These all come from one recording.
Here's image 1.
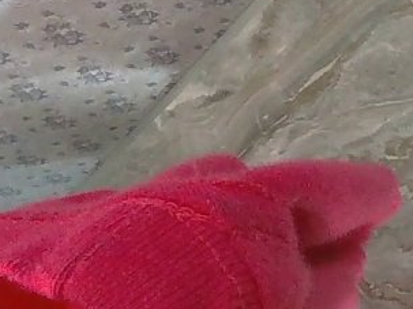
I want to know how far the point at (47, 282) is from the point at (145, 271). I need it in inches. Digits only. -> 0.5
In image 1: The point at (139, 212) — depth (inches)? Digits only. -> 3.0
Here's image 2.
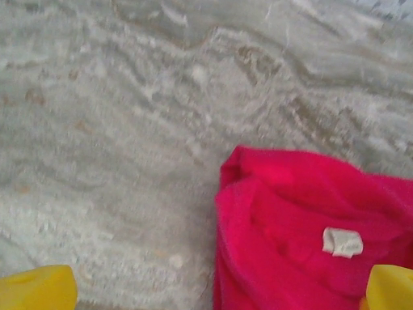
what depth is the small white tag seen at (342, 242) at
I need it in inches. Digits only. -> 9.0
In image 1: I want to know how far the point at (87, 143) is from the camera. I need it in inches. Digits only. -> 31.8
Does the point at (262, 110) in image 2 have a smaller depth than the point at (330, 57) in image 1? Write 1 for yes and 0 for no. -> 1
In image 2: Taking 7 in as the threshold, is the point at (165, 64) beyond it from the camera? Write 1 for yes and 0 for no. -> 1
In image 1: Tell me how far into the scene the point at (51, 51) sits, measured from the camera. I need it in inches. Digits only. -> 23.4
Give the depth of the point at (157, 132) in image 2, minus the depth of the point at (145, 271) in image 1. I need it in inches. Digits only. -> 7.8
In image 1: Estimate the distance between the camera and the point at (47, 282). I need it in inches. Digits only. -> 2.8
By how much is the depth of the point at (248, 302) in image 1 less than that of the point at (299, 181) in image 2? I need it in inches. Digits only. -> 7.0
